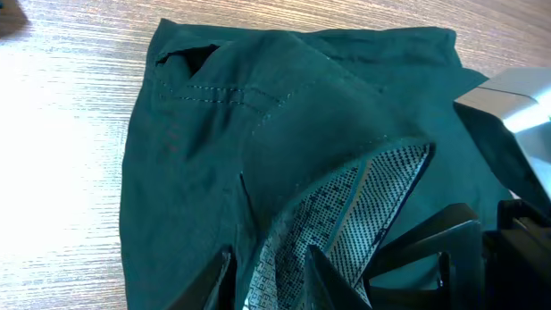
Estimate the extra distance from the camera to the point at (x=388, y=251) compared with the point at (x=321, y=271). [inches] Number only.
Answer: 2.7
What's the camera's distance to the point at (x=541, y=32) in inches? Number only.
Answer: 14.8
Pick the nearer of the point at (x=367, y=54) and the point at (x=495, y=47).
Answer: point at (x=367, y=54)
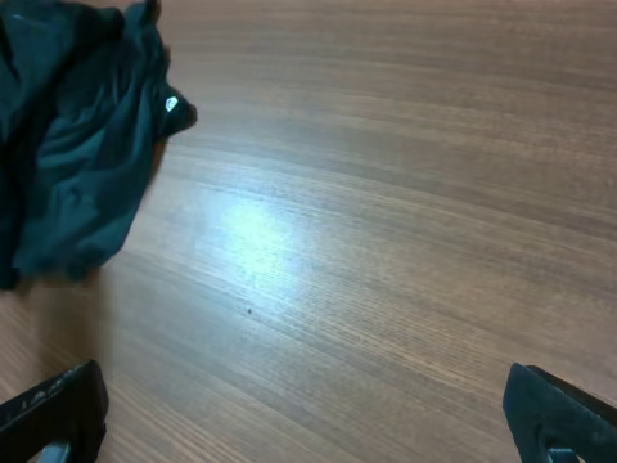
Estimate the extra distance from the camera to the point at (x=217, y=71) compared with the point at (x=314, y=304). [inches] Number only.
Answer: 6.0
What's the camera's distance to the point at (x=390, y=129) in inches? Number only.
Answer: 16.6
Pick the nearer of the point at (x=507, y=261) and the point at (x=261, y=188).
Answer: point at (x=507, y=261)
